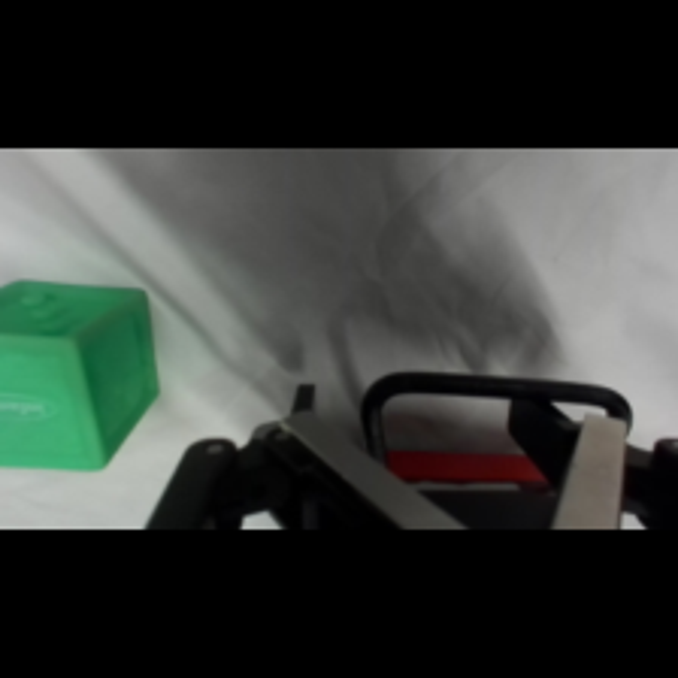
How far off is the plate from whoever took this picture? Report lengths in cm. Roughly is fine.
not in the image
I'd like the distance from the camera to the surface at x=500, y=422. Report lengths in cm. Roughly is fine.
19 centimetres
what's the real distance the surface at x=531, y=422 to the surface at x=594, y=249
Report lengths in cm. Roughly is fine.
8 centimetres
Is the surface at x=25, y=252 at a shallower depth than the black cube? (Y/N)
not in view
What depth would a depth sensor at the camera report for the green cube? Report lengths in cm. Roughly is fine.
12 centimetres
